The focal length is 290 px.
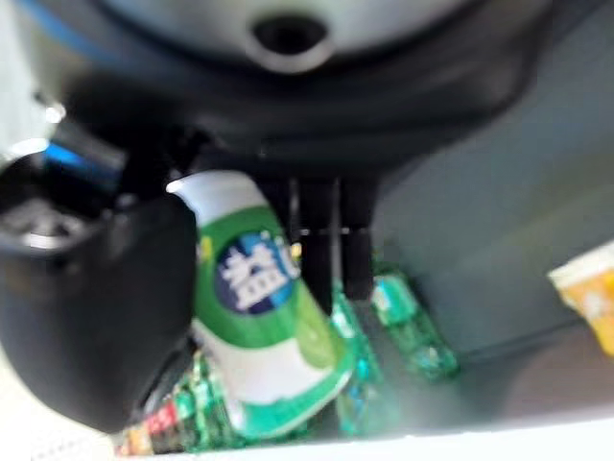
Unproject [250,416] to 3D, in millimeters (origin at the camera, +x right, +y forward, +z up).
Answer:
(-15, 78, -47)

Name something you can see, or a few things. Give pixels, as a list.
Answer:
- canister (258, 307)

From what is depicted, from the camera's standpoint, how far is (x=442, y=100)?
5.4 cm

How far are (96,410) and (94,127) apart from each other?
0.196 ft

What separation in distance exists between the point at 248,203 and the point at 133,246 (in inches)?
1.26

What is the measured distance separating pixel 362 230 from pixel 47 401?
0.100 metres

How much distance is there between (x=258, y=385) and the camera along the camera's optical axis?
77 mm

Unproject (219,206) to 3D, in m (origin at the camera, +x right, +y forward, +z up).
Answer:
(-0.023, 0.075, 0.009)

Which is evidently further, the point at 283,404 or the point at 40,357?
the point at 283,404

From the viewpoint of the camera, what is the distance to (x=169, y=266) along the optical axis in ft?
0.201

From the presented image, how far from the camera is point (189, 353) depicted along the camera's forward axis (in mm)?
77

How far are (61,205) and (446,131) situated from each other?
77 mm

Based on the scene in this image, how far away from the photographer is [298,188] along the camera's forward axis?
99 millimetres

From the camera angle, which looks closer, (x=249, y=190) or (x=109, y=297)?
(x=109, y=297)

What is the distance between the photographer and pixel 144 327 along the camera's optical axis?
0.061 metres

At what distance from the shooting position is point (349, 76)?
0.050 meters

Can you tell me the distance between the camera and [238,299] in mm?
75
